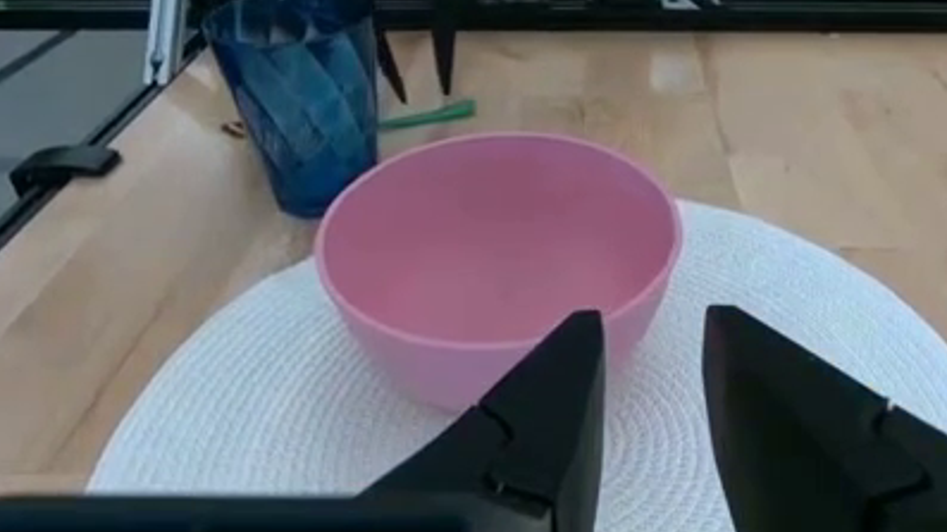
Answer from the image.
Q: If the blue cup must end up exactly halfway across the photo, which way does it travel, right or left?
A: right
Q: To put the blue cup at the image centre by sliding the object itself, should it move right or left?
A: right
